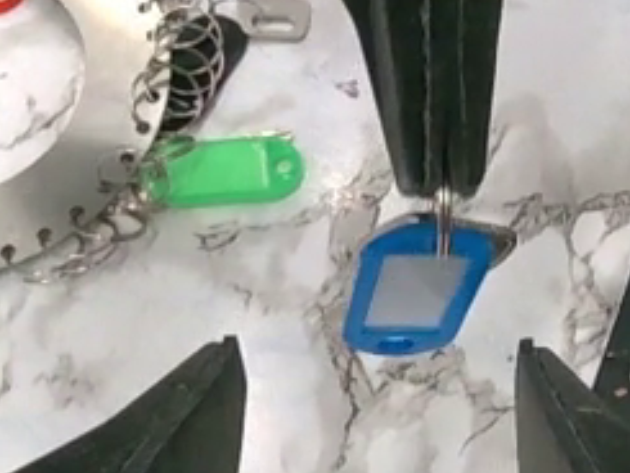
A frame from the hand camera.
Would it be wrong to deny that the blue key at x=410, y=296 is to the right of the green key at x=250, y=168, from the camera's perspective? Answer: yes
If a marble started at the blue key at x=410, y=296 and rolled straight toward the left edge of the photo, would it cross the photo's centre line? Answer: yes
